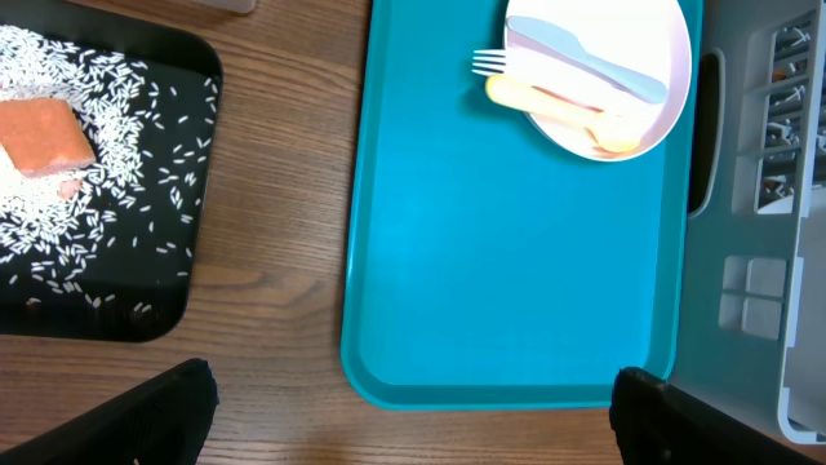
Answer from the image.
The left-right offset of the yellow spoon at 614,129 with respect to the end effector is 7 inches to the right.
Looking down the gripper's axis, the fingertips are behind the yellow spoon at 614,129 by 12 inches.
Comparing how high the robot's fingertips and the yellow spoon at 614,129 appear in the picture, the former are lower.
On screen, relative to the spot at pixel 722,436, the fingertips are higher.
